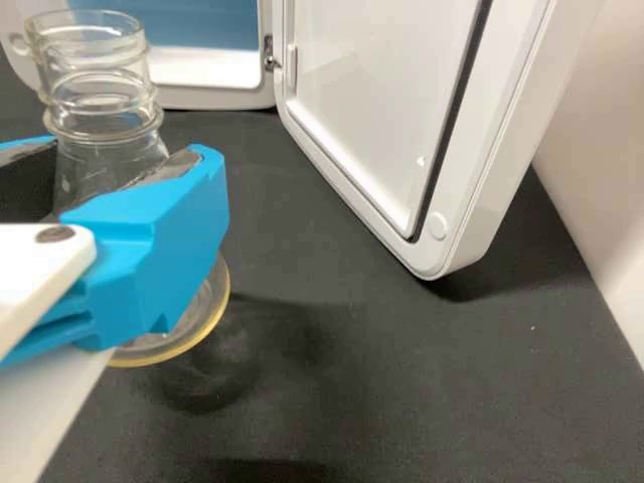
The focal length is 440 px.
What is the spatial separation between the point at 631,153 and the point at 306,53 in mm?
244

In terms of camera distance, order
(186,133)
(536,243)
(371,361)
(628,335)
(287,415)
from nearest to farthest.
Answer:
(287,415) → (371,361) → (628,335) → (536,243) → (186,133)

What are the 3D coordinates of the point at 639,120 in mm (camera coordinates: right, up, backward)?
(201, 77, -277)

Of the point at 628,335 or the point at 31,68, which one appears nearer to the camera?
the point at 628,335

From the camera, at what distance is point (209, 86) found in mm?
445

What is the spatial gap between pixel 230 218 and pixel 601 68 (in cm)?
29.0

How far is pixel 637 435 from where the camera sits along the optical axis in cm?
22.2

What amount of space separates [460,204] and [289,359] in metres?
0.12

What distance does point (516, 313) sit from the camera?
0.897ft

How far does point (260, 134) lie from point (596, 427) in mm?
348

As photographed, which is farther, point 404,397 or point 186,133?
point 186,133

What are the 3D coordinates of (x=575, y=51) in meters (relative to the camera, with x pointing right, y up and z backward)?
(0.104, 0.077, -0.179)

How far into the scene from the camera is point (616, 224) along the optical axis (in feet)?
0.95

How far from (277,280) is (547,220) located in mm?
215

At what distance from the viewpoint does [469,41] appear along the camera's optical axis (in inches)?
7.91

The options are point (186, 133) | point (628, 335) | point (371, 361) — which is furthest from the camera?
point (186, 133)

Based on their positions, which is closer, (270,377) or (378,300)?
(270,377)

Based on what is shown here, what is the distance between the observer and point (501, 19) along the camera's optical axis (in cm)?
18.1

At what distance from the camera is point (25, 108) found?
44.5 centimetres

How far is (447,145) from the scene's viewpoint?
23.0 centimetres

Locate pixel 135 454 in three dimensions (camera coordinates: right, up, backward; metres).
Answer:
(-0.085, -0.098, -0.205)

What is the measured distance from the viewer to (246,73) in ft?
1.52

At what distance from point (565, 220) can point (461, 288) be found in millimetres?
124
